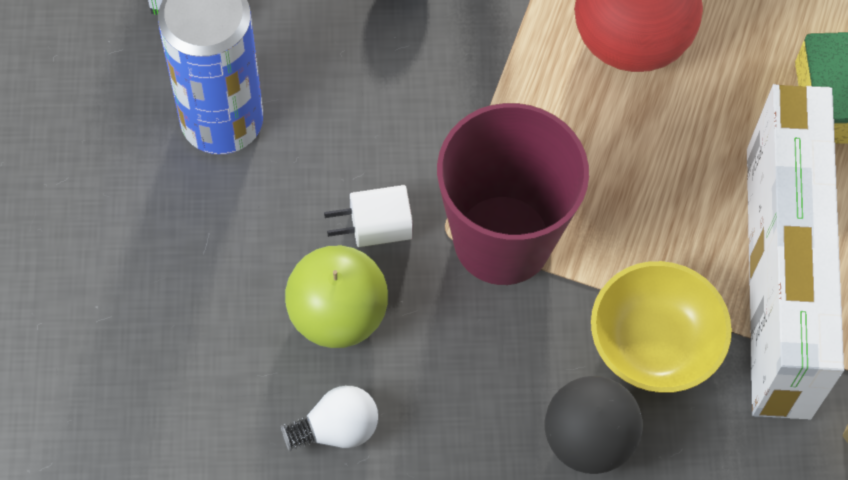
Does the charger near (377,216) fall at a range of less than 70 cm from the camera? Answer: No.
How far does the surface at (107,401) lie from the point of view of this shot? Answer: Roughly 110.1 cm from the viewpoint.
If you stretched a string from the charger near (377,216) straight to the ball near (593,424), how long would it be? Answer: roughly 19.0 cm
